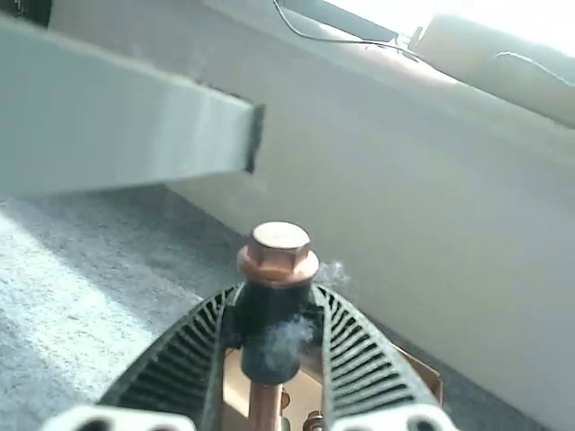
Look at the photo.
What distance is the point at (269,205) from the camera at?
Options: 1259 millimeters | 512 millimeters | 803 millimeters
512 millimeters
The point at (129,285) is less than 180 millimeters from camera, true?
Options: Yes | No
No
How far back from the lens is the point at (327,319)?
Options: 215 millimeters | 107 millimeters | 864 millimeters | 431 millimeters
107 millimeters
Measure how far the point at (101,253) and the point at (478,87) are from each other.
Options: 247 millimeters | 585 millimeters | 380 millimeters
380 millimeters
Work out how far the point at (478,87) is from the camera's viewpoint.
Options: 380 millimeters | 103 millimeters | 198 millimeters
380 millimeters
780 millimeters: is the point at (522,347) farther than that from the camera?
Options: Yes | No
No
